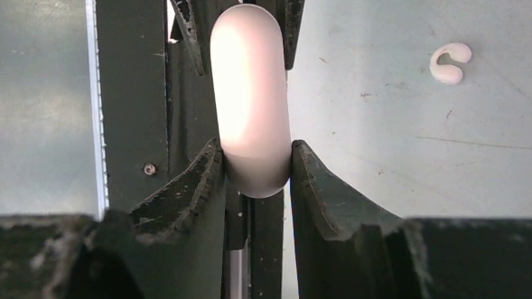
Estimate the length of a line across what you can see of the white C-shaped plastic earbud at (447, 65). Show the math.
True span ≈ 2.7 cm
Opposite edges: (441, 81), (457, 43)
Span in the image = √((457 - 441)² + (81 - 43)²) = 41 px
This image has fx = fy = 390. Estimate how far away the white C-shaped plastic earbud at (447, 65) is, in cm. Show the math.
Distance = focal length · true span / span in the image = 390 · 2.7 / 41 = 25.7 cm
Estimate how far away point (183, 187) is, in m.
0.10
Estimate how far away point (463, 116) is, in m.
0.27
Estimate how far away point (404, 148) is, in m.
0.28
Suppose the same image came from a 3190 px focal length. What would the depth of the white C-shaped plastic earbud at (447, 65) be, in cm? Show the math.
Distance = focal length · true span / span in the image = 3190 · 2.7 / 41 = 210.1 cm
